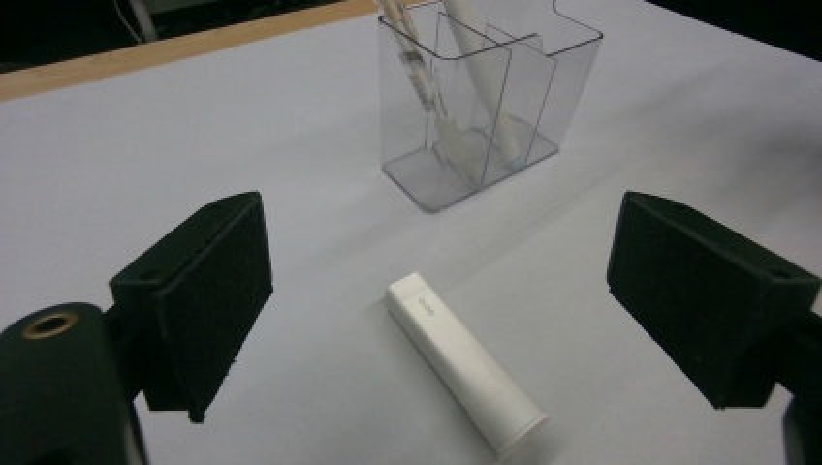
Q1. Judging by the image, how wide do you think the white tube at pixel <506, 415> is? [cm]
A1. 2.2 cm

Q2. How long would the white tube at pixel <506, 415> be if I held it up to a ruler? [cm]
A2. 8.8 cm

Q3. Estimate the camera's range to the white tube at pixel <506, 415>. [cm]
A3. 16.5 cm

